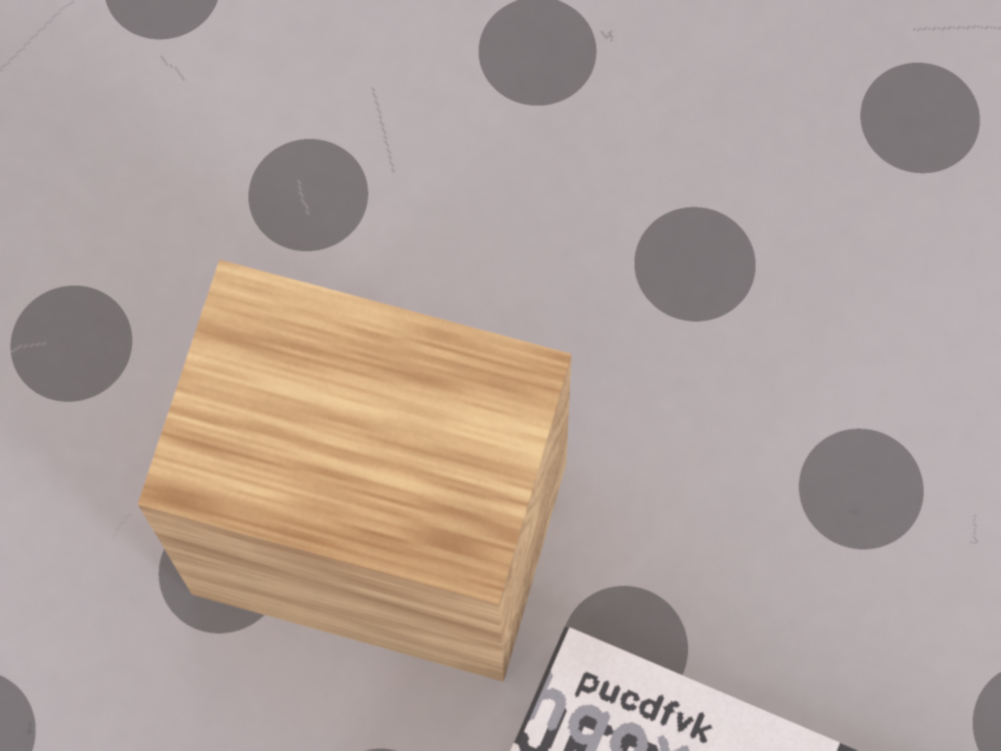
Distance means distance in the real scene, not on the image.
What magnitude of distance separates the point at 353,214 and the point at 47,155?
0.063 m

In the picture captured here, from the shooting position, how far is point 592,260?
50.7 cm

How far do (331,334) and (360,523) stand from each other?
0.033m

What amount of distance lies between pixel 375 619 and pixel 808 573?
86 millimetres

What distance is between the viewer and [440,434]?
42.4cm

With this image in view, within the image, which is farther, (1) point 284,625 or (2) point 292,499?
(1) point 284,625

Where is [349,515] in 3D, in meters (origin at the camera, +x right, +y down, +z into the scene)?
(-0.025, 0.023, 0.420)

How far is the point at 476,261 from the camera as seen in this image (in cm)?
50.7

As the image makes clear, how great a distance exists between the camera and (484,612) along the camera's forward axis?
0.425m

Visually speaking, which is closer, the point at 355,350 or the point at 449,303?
the point at 355,350

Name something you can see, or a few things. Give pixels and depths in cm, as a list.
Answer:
- block (361, 468): 42.3 cm

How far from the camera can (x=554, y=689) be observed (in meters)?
0.465

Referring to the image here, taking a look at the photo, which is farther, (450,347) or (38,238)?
(38,238)

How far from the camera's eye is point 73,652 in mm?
486

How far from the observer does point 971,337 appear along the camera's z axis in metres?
0.502

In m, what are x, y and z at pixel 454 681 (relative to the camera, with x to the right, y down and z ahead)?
(-0.009, 0.057, 0.483)

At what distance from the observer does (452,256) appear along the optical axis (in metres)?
0.508

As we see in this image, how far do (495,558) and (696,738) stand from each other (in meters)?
0.067
